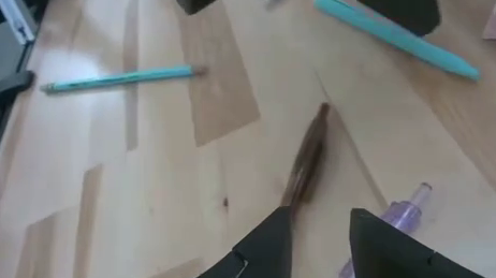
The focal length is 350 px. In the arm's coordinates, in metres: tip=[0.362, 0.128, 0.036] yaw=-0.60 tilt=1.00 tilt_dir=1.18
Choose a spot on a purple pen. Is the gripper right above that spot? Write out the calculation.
Purple pen: at (406, 207)
Spot straight below the gripper: (352, 271)
Offset right in the image: about 0.027 m
Offset up in the image: about 0.026 m
Image right, in the arm's axes = (cos(yaw), sin(yaw)) = (cos(-0.60), sin(-0.60)) = (0.825, -0.565)
Image up, in the arm's axes = (-sin(yaw), cos(yaw)) = (0.565, 0.825)
Move = offset right * image right + offset up * image up = 0.027 * (0.825, -0.565) + 0.026 * (0.565, 0.825) = (0.037, 0.006) m
Goal = tip + move = (0.362, 0.128) + (0.037, 0.006) = (0.399, 0.134) m
Length of the move = sqrt(0.037^2 + 0.006^2) = 0.037 m
Lined up (within 0.02 m)? 0.037 >= 0.02, so no
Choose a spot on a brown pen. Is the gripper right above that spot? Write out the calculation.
Brown pen: at (308, 164)
Spot straight below the gripper: (352, 271)
Offset right in the image: about -0.017 m
Offset up in the image: about 0.056 m
Image right, in the arm's axes = (cos(yaw), sin(yaw)) = (cos(-0.60), sin(-0.60)) = (0.825, -0.565)
Image up, in the arm's axes = (-sin(yaw), cos(yaw)) = (0.565, 0.825)
Move = offset right * image right + offset up * image up = -0.017 * (0.825, -0.565) + 0.056 * (0.565, 0.825) = (0.018, 0.056) m
Goal = tip + move = (0.362, 0.128) + (0.018, 0.056) = (0.380, 0.184) m
Length of the move = sqrt(0.018^2 + 0.056^2) = 0.059 m
Lined up (within 0.02 m)? 0.059 >= 0.02, so no
